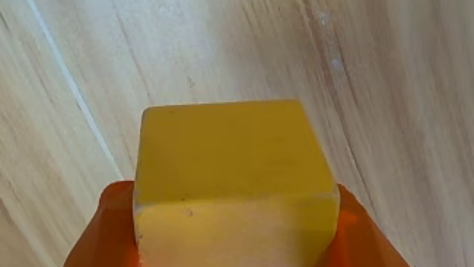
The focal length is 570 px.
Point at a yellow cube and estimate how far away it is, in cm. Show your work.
Pixel: (235, 197)
Edges: (134, 226), (337, 216)
Span in the image = sqrt((337 - 134)**2 + (226 - 216)**2) = 203 px
Real span ~ 4.1 cm
Depth = focal length * real span / span in the image = 570 * 4.1 / 203 = 11.5 cm
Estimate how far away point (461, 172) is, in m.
0.230
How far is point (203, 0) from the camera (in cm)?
20.8
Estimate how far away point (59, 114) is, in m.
0.239
